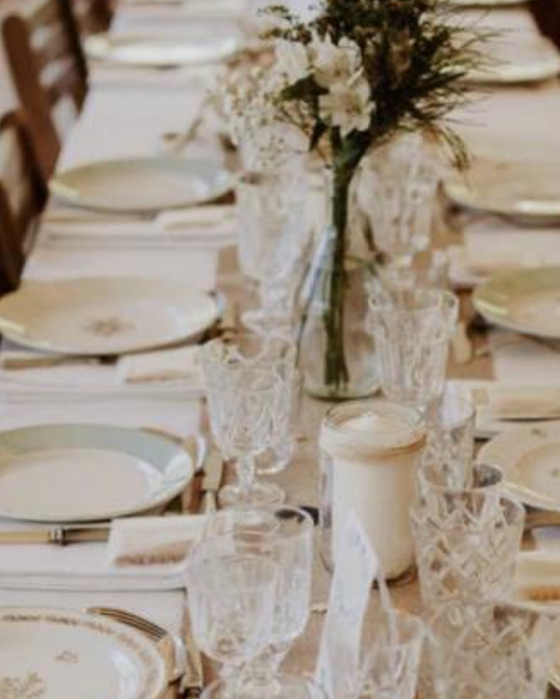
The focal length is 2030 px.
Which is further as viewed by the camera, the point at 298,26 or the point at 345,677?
the point at 298,26

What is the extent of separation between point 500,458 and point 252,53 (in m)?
1.79

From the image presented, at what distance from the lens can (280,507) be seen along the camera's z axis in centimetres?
190

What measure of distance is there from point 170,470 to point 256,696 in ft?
1.98

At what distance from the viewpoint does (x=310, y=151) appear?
2.35 meters

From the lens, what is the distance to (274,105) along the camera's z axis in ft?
7.56

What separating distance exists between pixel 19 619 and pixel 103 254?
1.22 m

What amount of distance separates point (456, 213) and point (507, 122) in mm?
602

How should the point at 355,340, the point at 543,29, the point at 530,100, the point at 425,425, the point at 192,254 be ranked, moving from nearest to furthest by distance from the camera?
1. the point at 425,425
2. the point at 355,340
3. the point at 192,254
4. the point at 530,100
5. the point at 543,29

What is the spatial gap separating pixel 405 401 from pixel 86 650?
1.85 feet

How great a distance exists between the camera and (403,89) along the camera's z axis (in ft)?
7.54

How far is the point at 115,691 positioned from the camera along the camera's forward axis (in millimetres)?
1793

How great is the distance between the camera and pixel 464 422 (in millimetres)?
2075

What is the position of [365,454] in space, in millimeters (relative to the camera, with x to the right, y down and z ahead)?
(82, 101, 1936)

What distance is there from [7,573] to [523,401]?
0.70 meters

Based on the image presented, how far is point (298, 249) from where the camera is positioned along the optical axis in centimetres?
265

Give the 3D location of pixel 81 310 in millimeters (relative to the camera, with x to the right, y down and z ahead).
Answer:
(-270, -52, 2766)

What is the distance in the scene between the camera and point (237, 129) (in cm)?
244

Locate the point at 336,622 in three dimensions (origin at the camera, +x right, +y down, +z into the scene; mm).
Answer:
(46, 223, 1650)

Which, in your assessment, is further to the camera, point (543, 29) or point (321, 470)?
point (543, 29)

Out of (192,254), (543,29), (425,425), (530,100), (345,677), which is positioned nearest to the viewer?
(345,677)

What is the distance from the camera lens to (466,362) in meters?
2.61

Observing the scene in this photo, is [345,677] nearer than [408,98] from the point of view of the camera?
Yes
